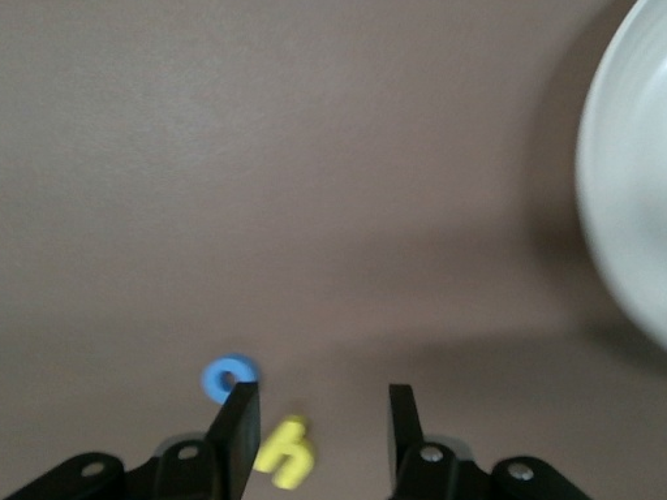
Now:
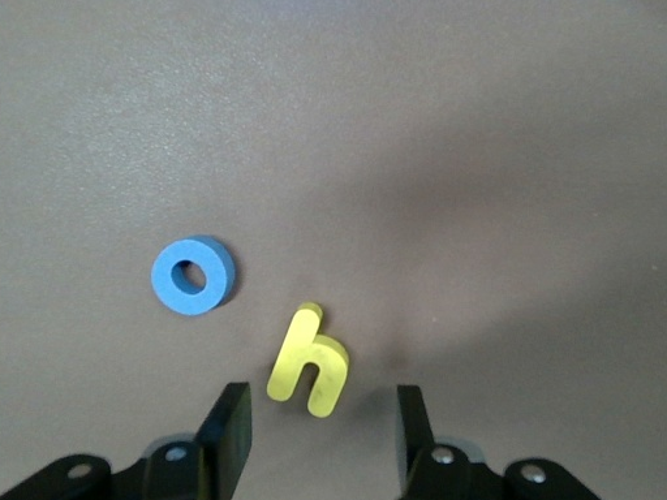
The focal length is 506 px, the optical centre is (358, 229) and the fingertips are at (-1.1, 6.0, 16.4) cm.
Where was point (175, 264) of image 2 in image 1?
[219, 373]
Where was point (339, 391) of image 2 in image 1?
[305, 477]
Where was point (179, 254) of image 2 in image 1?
[224, 367]
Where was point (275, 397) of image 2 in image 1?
[261, 470]
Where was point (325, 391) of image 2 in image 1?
[296, 475]
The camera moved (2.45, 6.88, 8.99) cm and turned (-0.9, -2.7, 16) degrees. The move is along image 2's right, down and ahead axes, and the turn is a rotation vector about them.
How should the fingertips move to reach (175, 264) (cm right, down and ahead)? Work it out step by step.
In image 1: (219, 373)
Lens distortion: small
With the camera's turn undone = (219, 373) rotated by (0.9, 2.7, -16) degrees = (288, 392)
Disparity in y = 392 - 264 = 128 px
Pixels from centre = 392 - 229 = 163 px
Depth = (focal length * move down - pixels from centre * move ahead) / disparity = (506 * 6.88 - 163 * 8.99) / 128 = (3481.28 - 1465.37) / 128 = 2015.91 / 128 = 15.7 cm
Right of the camera = (x - centre x) * depth / focal length = (175 - 358) * 15.7 / 506 = -5.7 cm
Down from the camera = (y - centre y) * depth / focal length = (264 - 229) * 15.7 / 506 = 1.1 cm
From the fingertips = (right, down, depth) - fingertips = (-5.7, 1.1, 15.7) - (-1.1, 6.0, 16.4) = (-4.6, -4.9, -0.7) cm
Between the fingers? no
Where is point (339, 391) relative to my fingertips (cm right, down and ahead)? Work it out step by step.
In image 1: (305, 477)
Lens distortion: small
With the camera's turn undone = (305, 477) rotated by (0.9, 2.7, -16) degrees = (398, 469)
Disparity in y = 469 - 391 = 78 px
Pixels from centre = 469 - 229 = 240 px
Depth = (focal length * move down - pixels from centre * move ahead) / disparity = (506 * 6.88 - 240 * 8.99) / 78 = (3481.28 - 2157.6) / 78 = 1323.68 / 78 = 17.0 cm
Right of the camera = (x - centre x) * depth / focal length = (339 - 358) * 17.0 / 506 = -0.6 cm
Down from the camera = (y - centre y) * depth / focal length = (391 - 229) * 17.0 / 506 = 5.4 cm
From the fingertips = (right, down, depth) - fingertips = (-0.6, 5.4, 17.0) - (-1.1, 6.0, 16.4) = (0.5, -0.6, 0.6) cm
Between the fingers? maybe
